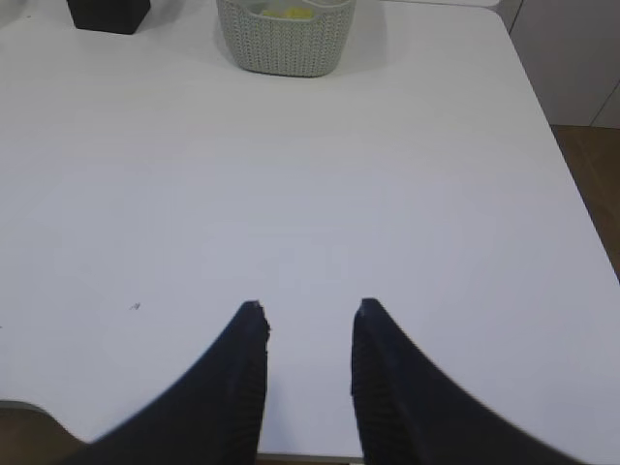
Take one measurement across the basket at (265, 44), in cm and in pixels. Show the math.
Actual size ~ 13.4 cm
Edges: (225, 38), (346, 38)
Apparent size = 346 - 225 = 121 px
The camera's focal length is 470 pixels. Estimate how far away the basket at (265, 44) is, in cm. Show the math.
Distance from the camera = focal length * actual size / apparent size = 470 * 13.4 / 121 = 52.0 cm
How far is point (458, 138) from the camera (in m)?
0.50
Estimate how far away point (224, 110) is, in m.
0.51
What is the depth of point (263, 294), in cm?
37.0
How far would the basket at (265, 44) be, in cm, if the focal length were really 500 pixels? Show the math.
Distance from the camera = focal length * actual size / apparent size = 500 * 13.4 / 121 = 55.4 cm
